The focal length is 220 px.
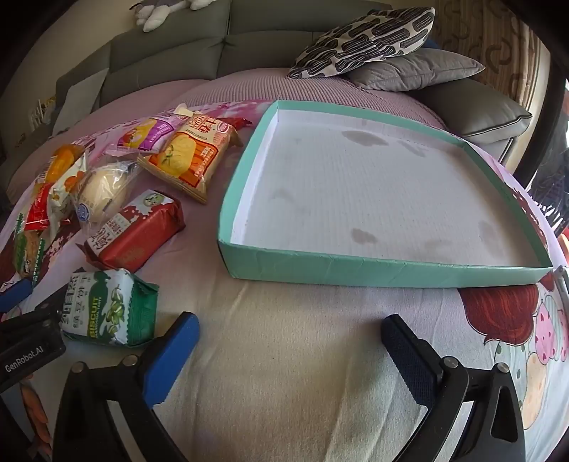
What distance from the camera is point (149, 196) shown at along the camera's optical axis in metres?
0.127

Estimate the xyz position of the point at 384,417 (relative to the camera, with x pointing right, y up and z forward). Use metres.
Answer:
(0.046, -0.079, 0.075)

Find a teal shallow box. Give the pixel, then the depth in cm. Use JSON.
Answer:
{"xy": [384, 273], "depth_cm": 10.1}

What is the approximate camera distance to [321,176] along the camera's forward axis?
0.174 metres

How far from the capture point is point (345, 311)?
108 millimetres

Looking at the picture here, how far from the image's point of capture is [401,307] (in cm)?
10.9

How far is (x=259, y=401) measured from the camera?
0.267 ft

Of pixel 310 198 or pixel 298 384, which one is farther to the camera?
pixel 310 198

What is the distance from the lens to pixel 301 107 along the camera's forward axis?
0.230m

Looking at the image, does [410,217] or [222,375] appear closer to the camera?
[222,375]

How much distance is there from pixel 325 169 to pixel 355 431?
18.9 centimetres

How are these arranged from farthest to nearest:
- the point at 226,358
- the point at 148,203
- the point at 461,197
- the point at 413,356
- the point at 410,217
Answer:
the point at 461,197 > the point at 410,217 > the point at 148,203 > the point at 226,358 > the point at 413,356

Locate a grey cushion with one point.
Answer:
(416,67)

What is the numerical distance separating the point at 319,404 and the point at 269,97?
1.491 feet

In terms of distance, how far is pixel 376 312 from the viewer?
0.353ft

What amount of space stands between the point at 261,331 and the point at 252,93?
1.462 feet

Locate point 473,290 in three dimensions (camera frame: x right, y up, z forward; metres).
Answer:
(0.130, -0.028, 0.111)

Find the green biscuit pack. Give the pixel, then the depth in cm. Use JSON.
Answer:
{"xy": [110, 309], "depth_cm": 7.9}

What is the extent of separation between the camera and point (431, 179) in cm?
18.7

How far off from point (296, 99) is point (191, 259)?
36.8 centimetres
